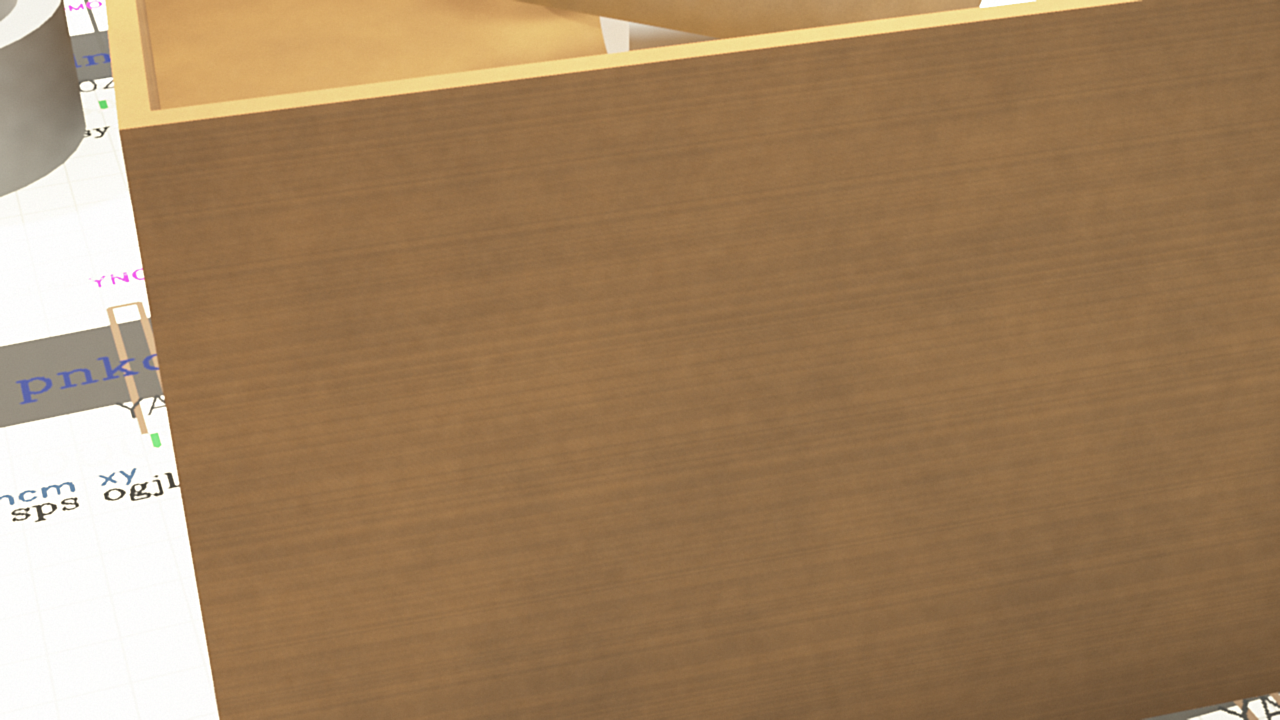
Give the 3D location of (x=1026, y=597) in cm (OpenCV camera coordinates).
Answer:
(7.9, 4.8, 43.4)

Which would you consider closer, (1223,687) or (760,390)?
(760,390)

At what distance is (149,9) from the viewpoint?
789 millimetres

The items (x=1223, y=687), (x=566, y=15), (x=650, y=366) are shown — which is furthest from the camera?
(x=566, y=15)

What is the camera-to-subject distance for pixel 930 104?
0.366 m

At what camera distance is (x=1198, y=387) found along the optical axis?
41.5cm

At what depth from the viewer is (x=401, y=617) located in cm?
39.6

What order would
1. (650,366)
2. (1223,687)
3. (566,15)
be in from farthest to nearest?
(566,15), (1223,687), (650,366)

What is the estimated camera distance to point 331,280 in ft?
1.165

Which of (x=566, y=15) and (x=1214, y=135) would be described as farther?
(x=566, y=15)

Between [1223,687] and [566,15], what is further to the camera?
[566,15]

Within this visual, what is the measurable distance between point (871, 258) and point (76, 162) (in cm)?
38.8

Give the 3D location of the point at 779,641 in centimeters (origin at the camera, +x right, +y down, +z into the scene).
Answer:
(2.8, 5.6, 42.3)

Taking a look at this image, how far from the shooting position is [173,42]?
2.506 ft

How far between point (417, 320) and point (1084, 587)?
158 mm

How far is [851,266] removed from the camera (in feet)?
1.246

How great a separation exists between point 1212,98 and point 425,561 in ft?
0.541

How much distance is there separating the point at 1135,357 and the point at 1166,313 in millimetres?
10

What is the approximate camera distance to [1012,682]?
44.6 centimetres

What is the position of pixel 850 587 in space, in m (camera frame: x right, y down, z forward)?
(0.042, 0.045, 0.420)

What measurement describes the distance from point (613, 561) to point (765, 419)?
0.040m

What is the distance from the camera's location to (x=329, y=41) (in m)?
0.762

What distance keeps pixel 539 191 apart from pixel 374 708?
11.2cm
